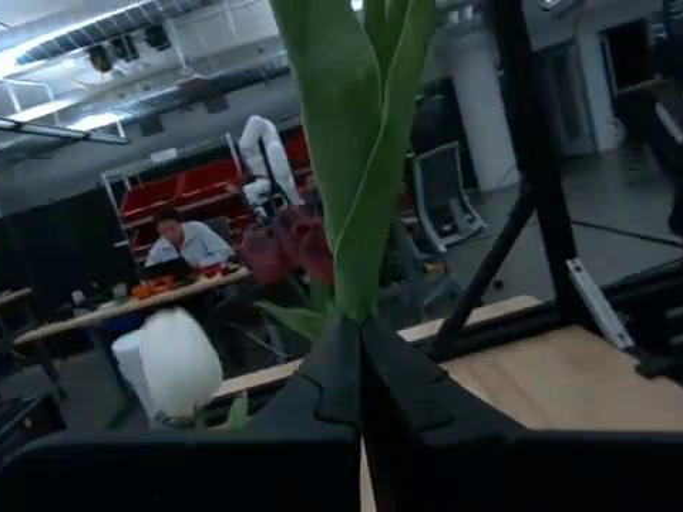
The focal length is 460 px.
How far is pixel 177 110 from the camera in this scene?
4.496 meters

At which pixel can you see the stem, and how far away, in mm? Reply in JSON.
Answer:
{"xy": [362, 302], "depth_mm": 110}

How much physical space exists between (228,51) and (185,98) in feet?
2.055

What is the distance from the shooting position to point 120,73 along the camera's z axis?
4.214 meters

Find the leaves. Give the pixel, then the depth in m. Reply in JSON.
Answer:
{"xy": [356, 142], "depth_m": 0.109}

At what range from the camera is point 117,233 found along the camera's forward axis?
3742mm

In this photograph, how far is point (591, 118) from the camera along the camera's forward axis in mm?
4762

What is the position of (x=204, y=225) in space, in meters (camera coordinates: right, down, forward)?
(-0.947, -0.209, 3.134)

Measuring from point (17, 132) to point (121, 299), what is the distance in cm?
246.2

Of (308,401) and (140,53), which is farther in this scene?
(140,53)

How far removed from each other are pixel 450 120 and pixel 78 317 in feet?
12.303

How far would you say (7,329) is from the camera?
10.540 feet

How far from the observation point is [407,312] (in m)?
3.075

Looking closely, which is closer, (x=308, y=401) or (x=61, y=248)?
(x=308, y=401)

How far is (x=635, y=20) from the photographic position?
4542 millimetres

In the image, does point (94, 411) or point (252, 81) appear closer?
point (94, 411)

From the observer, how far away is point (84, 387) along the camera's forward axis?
353.2cm

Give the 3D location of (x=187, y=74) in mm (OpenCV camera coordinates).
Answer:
(-1452, -1701, 4265)

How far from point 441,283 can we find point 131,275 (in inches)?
85.80
